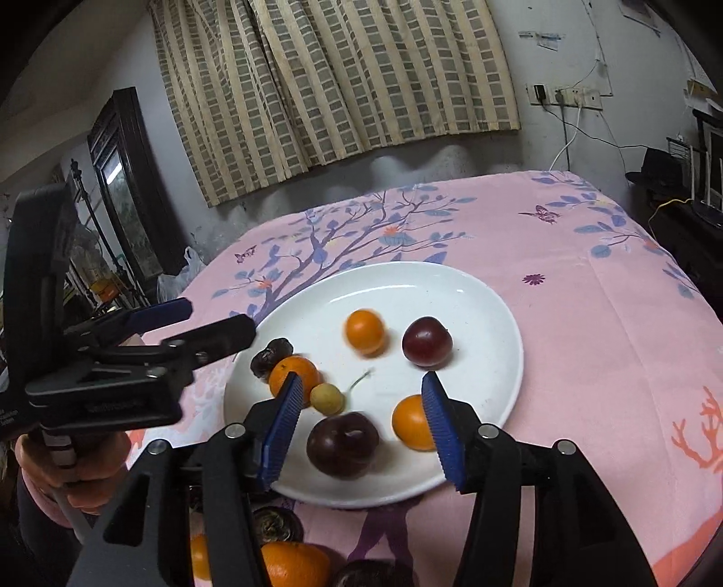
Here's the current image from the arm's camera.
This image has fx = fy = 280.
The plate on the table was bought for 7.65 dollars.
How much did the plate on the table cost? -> 7.65 dollars
Tell me the distance from the viewpoint to pixel [514, 360]. In inches, please. -> 7 inches
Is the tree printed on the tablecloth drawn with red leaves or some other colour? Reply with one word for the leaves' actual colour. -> Blue
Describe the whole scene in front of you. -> You are looking at a table covered with a pink patterned cloth, on which a round plate holds several oranges and some dark and green round items. More fruit lies at the near edge, and a hand holds a black gripper device at the left. Behind the table are a patterned curtain, a pale wall with sockets and cables, and a dark-framed object on the left.
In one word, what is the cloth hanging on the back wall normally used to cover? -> Window
Work out how far the white plate at [497, 325] is from the camera's viewpoint. In inches, please. -> 8 inches
